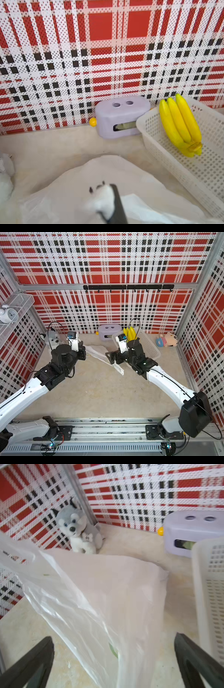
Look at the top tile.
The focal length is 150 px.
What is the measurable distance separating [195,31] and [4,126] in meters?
0.762

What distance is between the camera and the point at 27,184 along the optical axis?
0.448 m

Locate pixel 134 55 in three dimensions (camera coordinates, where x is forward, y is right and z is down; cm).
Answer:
(52.6, 7.5, -18.1)

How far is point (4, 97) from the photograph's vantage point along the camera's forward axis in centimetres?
51.2

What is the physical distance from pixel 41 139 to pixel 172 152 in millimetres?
472

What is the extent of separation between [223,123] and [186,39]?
290mm

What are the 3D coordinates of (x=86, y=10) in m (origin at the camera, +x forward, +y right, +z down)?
(0.407, -0.071, -0.259)

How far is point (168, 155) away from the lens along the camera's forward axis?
41.1 cm

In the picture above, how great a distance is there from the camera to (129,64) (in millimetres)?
545

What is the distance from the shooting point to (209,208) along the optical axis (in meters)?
0.398

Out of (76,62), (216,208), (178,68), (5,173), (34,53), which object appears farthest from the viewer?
(178,68)

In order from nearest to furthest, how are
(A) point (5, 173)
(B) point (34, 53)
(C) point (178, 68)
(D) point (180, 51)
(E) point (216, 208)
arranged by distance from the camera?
1. (E) point (216, 208)
2. (A) point (5, 173)
3. (B) point (34, 53)
4. (D) point (180, 51)
5. (C) point (178, 68)

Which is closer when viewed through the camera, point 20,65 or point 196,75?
point 20,65

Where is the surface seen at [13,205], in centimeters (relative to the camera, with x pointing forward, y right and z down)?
(40.7, -26.6, 23.4)

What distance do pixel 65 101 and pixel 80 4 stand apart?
0.313 metres

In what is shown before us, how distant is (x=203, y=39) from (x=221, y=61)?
0.451 ft

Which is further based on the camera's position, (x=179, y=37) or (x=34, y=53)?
(x=179, y=37)

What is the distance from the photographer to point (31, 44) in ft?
1.407

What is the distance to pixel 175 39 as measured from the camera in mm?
519

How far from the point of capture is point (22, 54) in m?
0.440

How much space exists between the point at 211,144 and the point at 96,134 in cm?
40.5

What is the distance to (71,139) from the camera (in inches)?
22.53

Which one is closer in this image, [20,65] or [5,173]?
[5,173]
